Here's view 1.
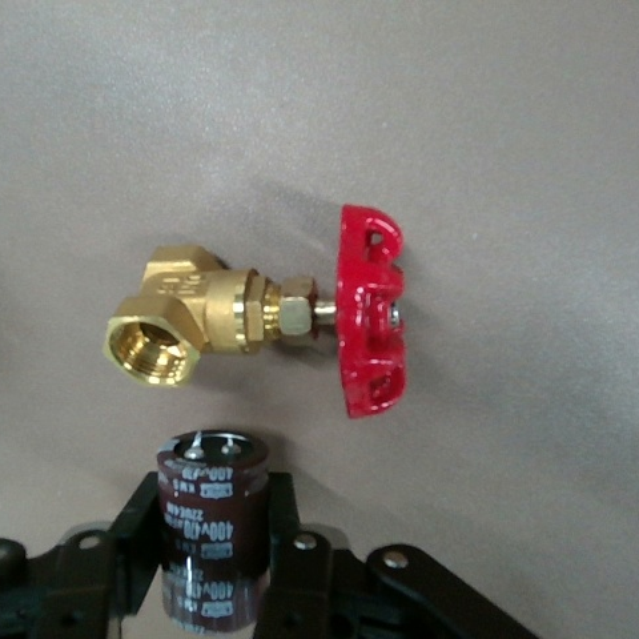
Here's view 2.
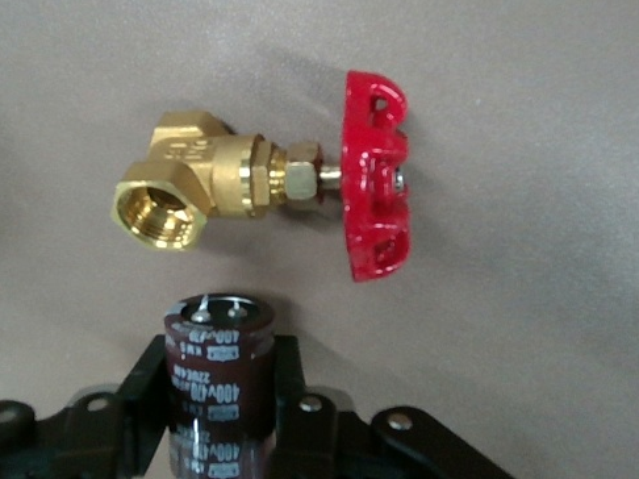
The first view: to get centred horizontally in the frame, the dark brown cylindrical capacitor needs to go right.
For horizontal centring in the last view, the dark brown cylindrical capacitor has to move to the right.
